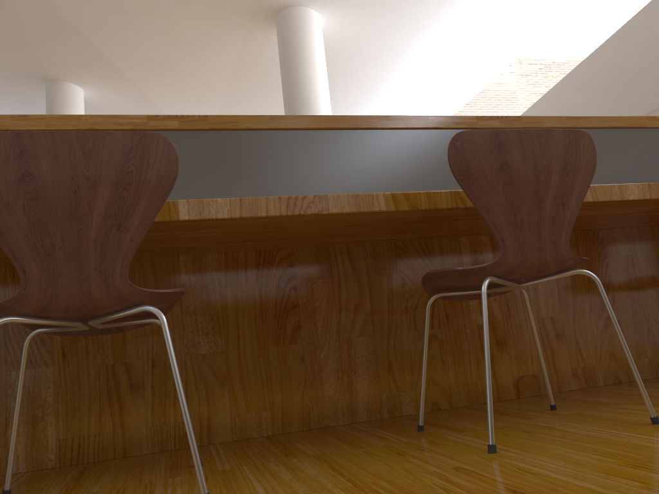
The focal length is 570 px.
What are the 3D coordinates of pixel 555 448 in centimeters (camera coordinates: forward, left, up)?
(113, -45, -40)

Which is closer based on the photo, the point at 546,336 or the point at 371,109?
the point at 546,336

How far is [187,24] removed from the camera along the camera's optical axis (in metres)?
5.49

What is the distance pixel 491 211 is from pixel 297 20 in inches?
173

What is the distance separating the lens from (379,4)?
514 cm

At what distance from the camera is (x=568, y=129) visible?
4.40ft

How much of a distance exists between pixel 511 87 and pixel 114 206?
4853 mm

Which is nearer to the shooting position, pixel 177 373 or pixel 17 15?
pixel 177 373

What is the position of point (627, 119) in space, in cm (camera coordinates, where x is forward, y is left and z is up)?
(230, -120, 51)

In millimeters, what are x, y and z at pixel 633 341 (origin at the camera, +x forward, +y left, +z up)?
(2067, -1101, -344)

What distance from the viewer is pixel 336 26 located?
18.0ft

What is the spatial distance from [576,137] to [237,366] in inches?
43.7

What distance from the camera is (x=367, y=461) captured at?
119 centimetres

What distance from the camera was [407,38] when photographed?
5.68 m

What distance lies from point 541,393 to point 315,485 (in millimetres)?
1170

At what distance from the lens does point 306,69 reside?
16.6ft

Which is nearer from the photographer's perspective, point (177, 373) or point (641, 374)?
point (177, 373)

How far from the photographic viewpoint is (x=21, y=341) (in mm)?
1566

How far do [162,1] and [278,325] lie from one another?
14.4 ft

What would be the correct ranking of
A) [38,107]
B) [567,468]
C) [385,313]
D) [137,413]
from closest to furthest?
[567,468] → [137,413] → [385,313] → [38,107]

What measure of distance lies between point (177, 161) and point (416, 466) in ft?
2.46

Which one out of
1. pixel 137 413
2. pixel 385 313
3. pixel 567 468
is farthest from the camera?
pixel 385 313

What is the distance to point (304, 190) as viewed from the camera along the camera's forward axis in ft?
6.24
